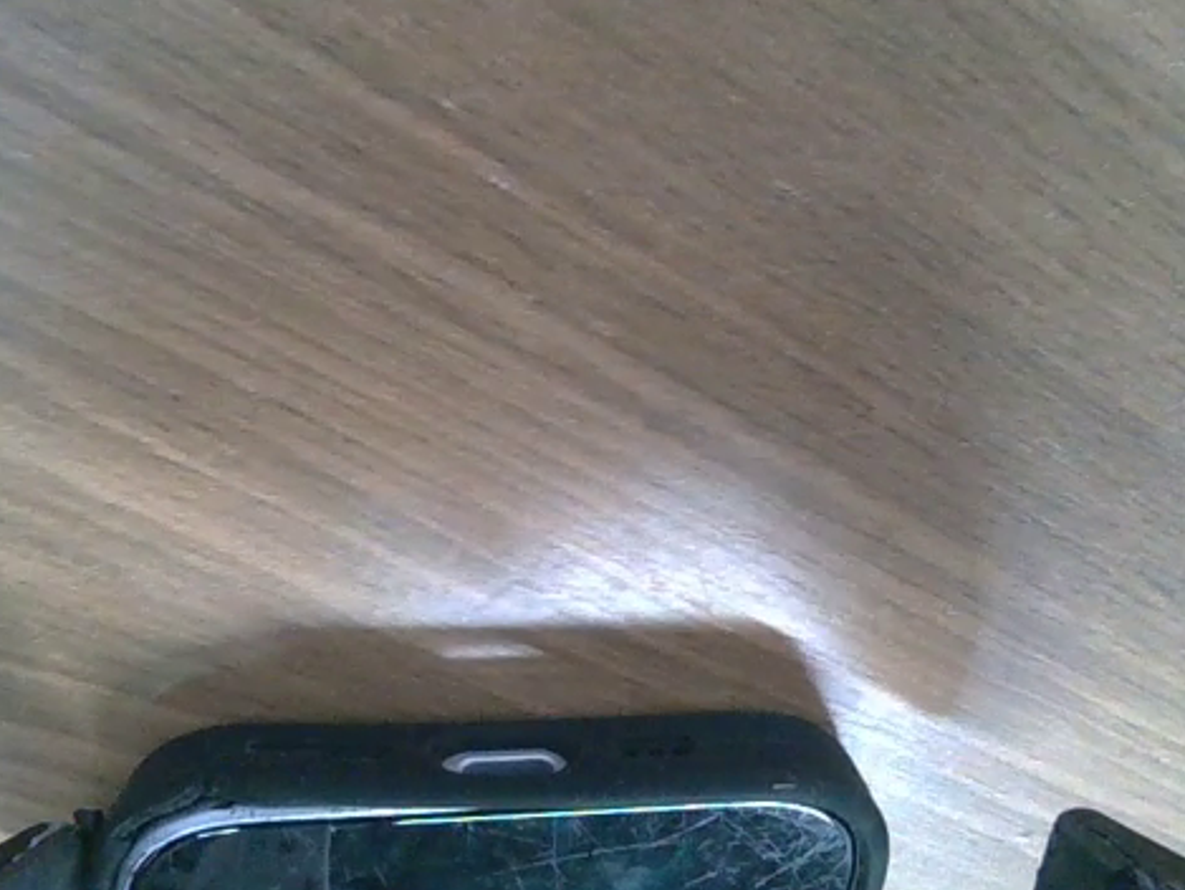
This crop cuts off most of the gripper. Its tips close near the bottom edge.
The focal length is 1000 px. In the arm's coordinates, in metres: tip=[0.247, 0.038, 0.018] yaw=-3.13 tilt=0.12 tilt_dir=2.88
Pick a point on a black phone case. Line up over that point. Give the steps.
Black phone case: pixel (711, 754)
Going straight down, the gripper lands at: (567, 879)
Gap right in the picture: about 0.014 m
Gap up in the picture: about 0.012 m
Picture right, in the arm's axes = (cos(yaw), sin(yaw)) = (cos(-3.13), sin(-3.13)) = (-1.000, -0.012)
Picture up, in the arm's axes = (-sin(yaw), cos(yaw)) = (0.012, -1.000)
Move = gap right * picture right + gap up * picture up = 0.014 * (-1.000, -0.012) + 0.012 * (0.012, -1.000) = (-0.014, -0.012) m
New position = tip + move = (0.247, 0.038) + (-0.014, -0.012) = (0.233, 0.026) m
Distance to move = sqrt((-0.014)^2 + (-0.012)^2) = 0.018 m
Lined up before the move (within 0.02 m)? 0.018 < 0.02, so yes
